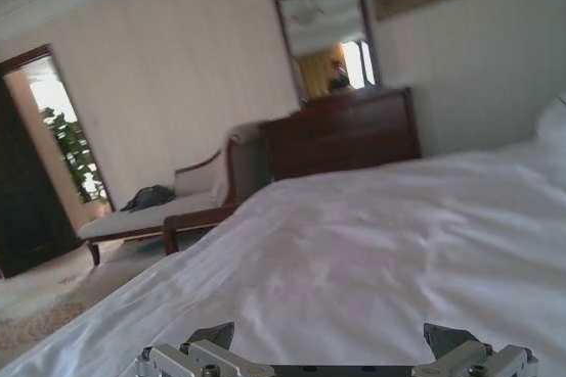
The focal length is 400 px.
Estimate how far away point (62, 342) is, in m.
0.692
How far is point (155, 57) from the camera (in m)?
3.633
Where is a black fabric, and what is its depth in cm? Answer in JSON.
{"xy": [153, 195], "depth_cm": 373.2}
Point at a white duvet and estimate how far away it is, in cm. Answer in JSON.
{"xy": [512, 245], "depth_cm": 60.2}
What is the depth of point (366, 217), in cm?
92.9
